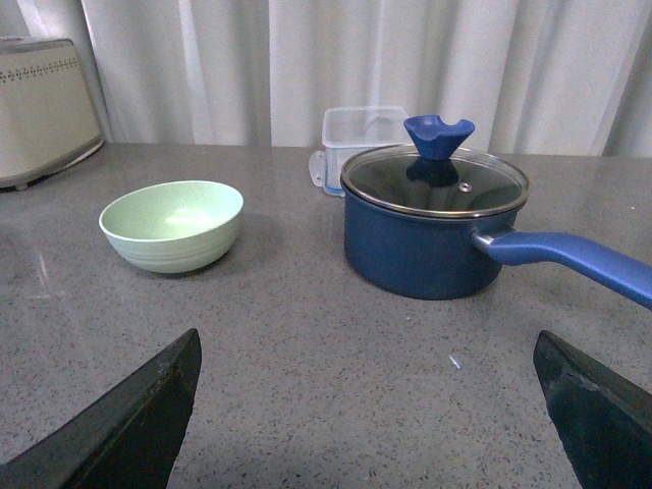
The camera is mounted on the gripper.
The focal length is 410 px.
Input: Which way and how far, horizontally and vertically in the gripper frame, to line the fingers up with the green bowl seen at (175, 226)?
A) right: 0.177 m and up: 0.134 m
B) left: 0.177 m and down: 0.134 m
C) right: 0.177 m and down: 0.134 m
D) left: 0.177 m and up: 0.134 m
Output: B)
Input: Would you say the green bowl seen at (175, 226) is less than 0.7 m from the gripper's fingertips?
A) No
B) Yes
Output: B)
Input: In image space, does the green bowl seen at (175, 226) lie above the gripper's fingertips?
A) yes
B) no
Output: A)
